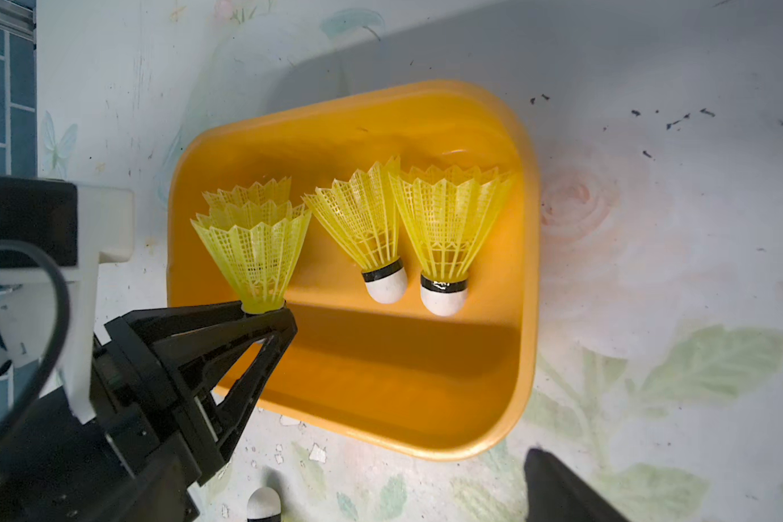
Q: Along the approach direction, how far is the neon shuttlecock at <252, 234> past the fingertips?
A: Roughly 12.0cm.
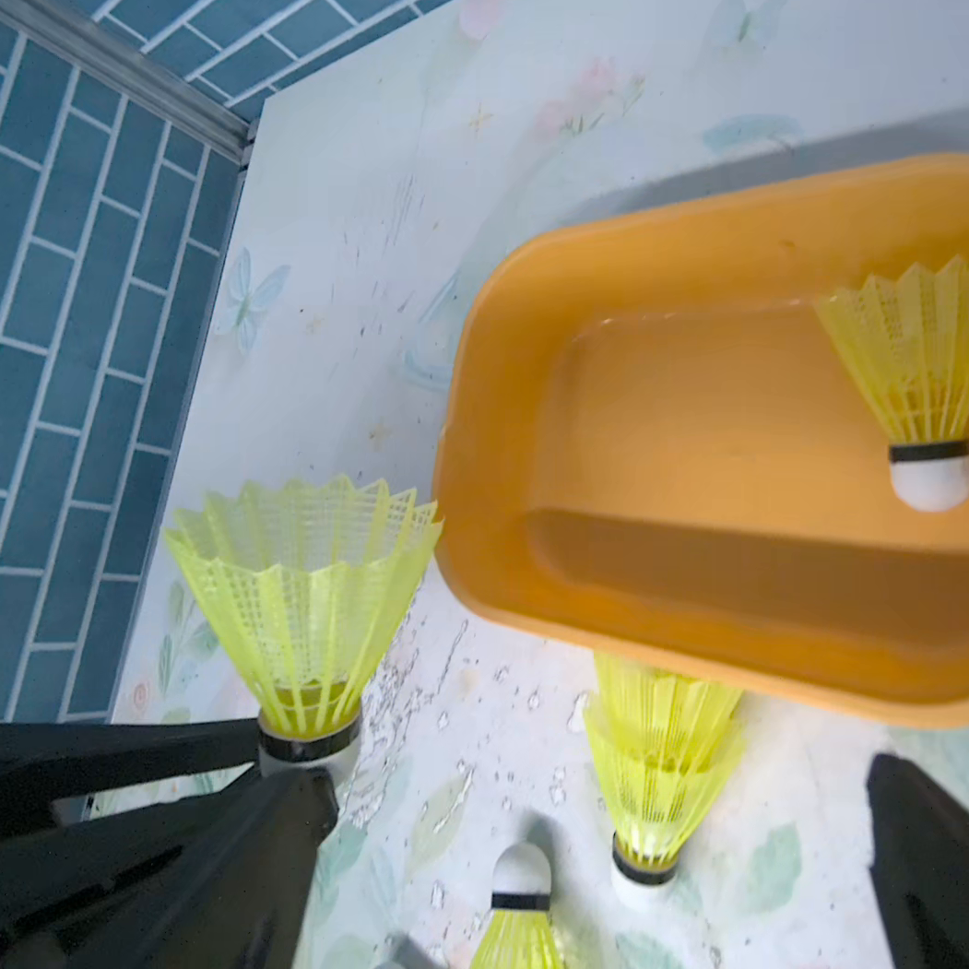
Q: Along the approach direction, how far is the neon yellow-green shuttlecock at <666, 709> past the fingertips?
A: Roughly 9.7cm.
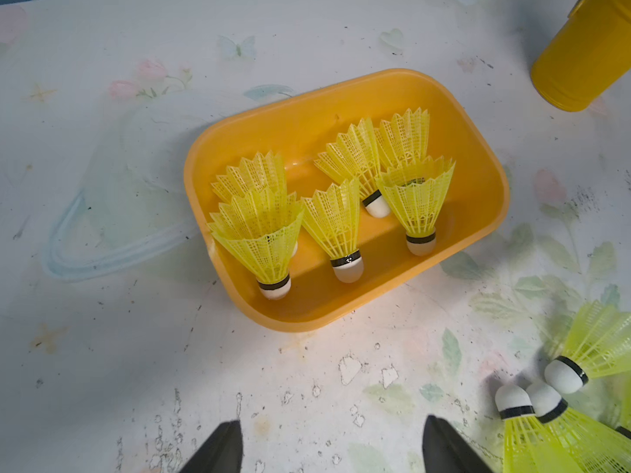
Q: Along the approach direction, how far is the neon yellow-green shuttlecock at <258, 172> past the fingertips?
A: Roughly 17.0cm.
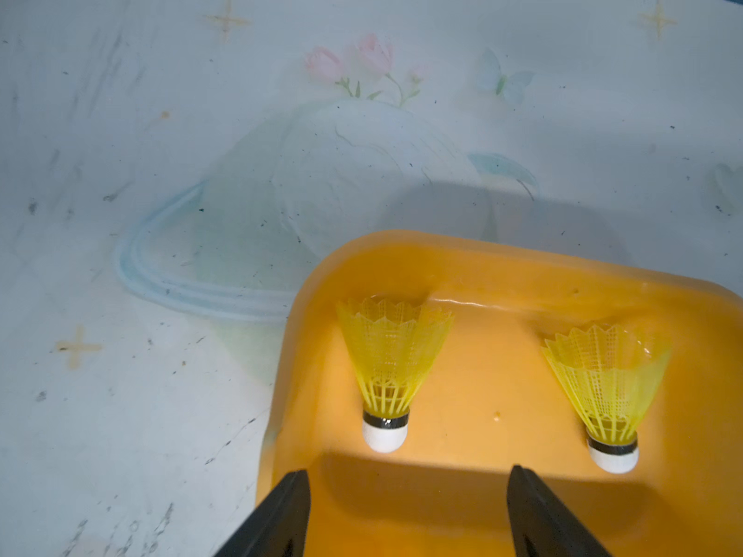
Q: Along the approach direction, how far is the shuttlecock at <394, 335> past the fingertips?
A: Roughly 7.1cm.
